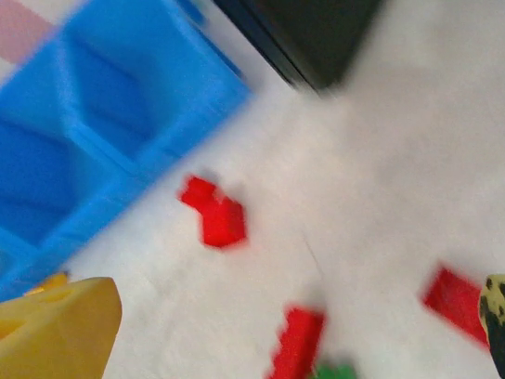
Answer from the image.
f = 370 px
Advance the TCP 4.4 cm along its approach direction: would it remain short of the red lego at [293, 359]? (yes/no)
yes
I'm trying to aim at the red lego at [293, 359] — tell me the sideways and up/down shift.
0.1 cm to the left, 17.1 cm down
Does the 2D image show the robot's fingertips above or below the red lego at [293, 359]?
above
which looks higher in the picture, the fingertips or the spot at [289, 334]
the fingertips
